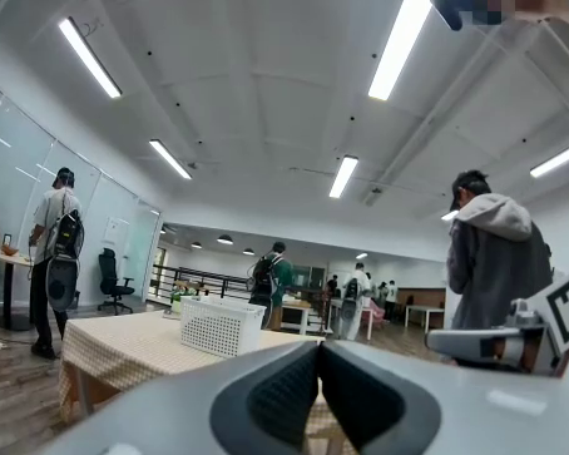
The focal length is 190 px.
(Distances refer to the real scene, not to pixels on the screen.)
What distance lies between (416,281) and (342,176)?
4.643m

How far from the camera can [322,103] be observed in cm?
257.5

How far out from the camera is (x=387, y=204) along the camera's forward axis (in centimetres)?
452.9

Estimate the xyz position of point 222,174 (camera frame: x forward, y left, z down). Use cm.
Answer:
(489.1, 162.8, -138.0)

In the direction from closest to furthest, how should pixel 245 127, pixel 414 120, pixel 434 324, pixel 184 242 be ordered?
pixel 414 120 → pixel 245 127 → pixel 434 324 → pixel 184 242

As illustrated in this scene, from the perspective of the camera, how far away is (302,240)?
4379mm

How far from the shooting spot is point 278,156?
13.132 feet

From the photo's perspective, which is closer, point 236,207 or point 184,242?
point 236,207

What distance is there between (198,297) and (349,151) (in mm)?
3438

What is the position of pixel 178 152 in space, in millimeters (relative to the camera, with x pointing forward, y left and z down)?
(3946, 2373, -1687)

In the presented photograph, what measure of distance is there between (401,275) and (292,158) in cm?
466.3

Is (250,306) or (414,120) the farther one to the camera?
(414,120)

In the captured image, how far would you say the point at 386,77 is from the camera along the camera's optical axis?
1.231 metres

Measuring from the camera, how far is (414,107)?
201.9 cm

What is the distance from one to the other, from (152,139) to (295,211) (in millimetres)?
3214

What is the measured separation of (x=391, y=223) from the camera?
14.440 ft

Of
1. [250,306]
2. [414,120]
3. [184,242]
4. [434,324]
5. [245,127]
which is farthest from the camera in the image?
[184,242]

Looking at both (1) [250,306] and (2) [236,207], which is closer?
(1) [250,306]

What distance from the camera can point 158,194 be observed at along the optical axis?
14.335 ft

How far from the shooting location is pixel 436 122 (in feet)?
6.469

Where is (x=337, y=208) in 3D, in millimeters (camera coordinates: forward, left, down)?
(4571, -1311, -483)

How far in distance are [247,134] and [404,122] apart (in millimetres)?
2760

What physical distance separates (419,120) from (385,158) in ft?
3.387
